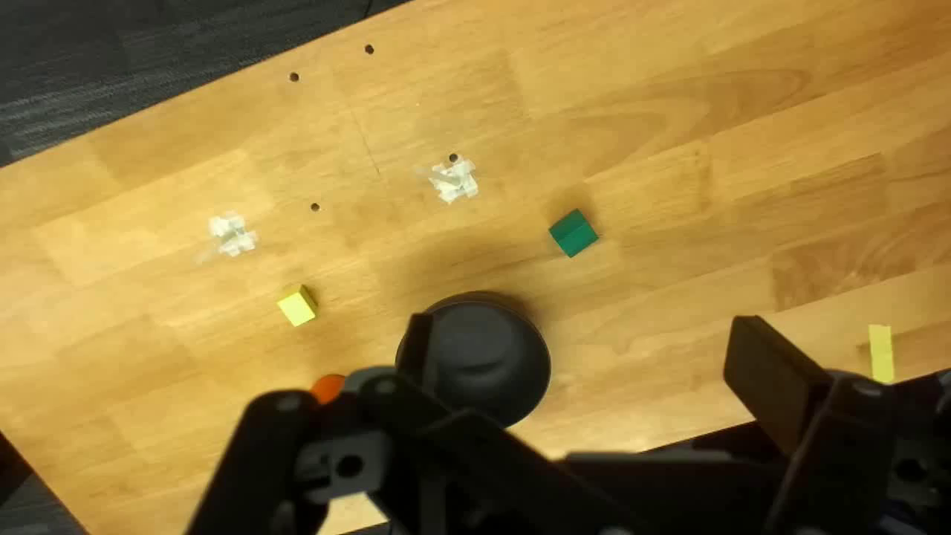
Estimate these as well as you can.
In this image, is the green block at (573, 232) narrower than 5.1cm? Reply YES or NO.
YES
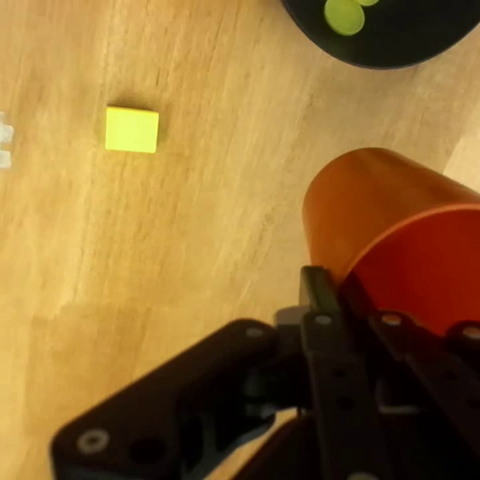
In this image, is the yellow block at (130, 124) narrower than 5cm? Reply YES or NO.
YES
